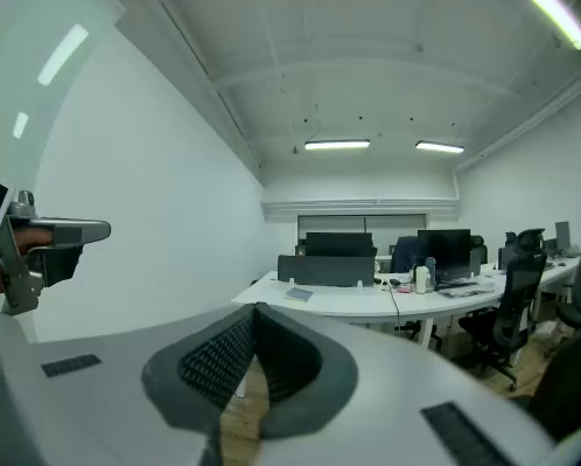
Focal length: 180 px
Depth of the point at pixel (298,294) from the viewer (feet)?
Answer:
4.0 feet
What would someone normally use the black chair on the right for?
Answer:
Sitting at a desk.
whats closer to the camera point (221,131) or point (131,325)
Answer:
Point (131,325)
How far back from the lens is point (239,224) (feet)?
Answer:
9.0 feet
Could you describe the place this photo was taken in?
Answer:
It's an indoor room with plain white walls and ceiling lights, seen through a wide, distorted lens. White tables with monitors and other items stand toward the back, with dark office chairs on the right. Dark gripper fingers fill the lower middle of the view, and another mechanical device pokes in from the left edge.
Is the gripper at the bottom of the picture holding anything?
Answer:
No, its dark fingers don't appear to be holding anything.
